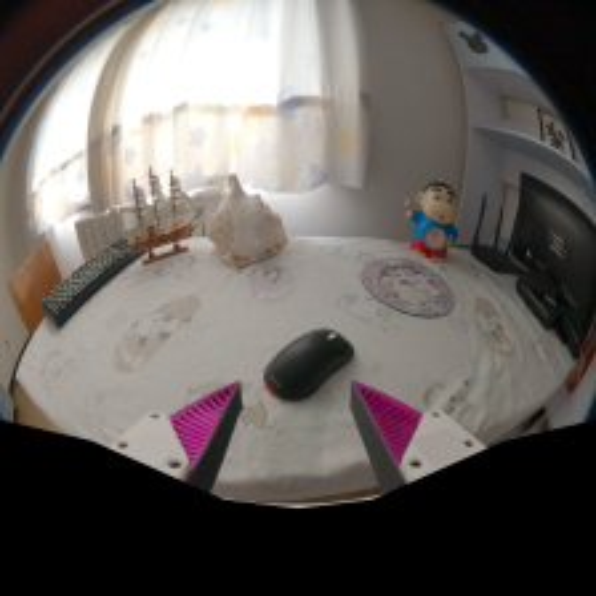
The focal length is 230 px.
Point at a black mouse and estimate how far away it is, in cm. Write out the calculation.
Position in the image: (296, 373)
Edge pixels: (288, 344), (323, 381)
Size in pixels = √((323 - 288)² + (381 - 344)²) = 51 px
Real size ≈ 6.1 cm
Depth = focal length · real size / size in pixels = 230 · 6.1 / 51 = 27.5 cm
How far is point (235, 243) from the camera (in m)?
0.484
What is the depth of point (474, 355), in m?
0.297
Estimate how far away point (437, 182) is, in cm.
48.5
